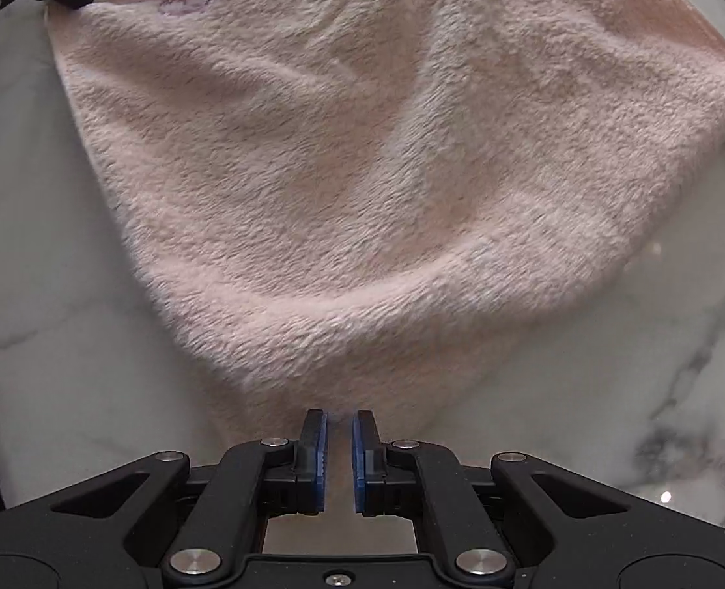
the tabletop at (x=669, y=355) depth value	0.18 m.
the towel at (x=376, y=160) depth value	0.16 m.
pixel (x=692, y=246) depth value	0.19 m.
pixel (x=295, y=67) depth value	0.16 m.
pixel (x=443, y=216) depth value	0.15 m.
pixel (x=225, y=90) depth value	0.16 m.
